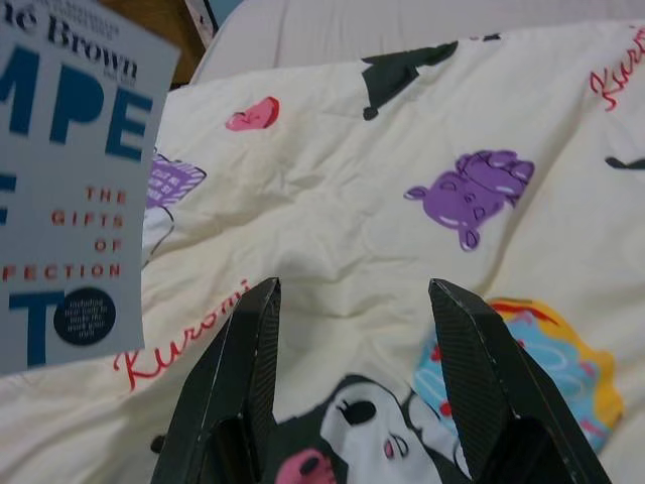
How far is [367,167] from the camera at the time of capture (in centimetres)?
44.7

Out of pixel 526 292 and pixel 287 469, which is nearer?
pixel 287 469

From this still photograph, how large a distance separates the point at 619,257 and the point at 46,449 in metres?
0.422

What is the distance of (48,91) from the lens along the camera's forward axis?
0.691 feet

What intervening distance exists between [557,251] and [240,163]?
1.070ft

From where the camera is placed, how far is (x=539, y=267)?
0.309m

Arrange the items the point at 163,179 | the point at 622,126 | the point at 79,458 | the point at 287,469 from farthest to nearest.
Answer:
the point at 163,179 → the point at 622,126 → the point at 79,458 → the point at 287,469

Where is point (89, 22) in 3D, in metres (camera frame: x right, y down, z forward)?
(-0.125, -0.116, 0.219)

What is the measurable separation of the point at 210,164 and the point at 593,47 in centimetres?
47.2

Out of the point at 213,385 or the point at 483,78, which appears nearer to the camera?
the point at 213,385

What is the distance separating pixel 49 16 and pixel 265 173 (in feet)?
0.874

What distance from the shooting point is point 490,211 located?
0.355 metres

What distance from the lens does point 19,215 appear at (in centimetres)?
20.8

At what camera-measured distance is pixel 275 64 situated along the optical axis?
757 mm

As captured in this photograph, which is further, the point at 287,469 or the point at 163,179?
the point at 163,179

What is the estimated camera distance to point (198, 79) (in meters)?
0.771

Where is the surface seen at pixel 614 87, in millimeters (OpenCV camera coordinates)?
(311, -164, 440)

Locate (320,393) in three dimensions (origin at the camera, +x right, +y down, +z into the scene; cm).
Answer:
(-0.1, 10.1, 27.0)

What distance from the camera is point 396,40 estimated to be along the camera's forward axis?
2.405ft

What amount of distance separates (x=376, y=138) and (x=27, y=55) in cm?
34.5

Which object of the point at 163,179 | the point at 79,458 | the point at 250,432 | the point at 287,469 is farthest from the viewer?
the point at 163,179

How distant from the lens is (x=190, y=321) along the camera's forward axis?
354mm

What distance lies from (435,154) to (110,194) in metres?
0.312
